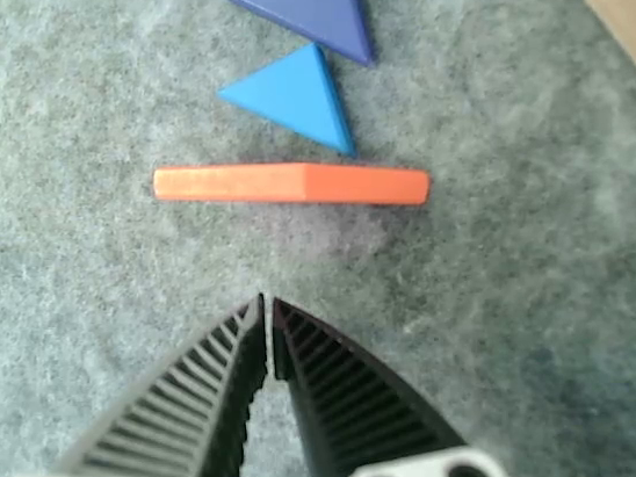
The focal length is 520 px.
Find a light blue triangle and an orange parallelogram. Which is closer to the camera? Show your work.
Light blue triangle: at (293, 95), depth ≈ 16.6 cm
Orange parallelogram: at (291, 185), depth ≈ 13.7 cm
Compare the depths: 13.7 < 16.6
Answer: orange parallelogram
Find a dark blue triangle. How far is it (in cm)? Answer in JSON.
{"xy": [296, 0], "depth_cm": 16.6}
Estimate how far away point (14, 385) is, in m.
0.215
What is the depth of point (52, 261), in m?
0.210
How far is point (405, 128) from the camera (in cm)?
16.1
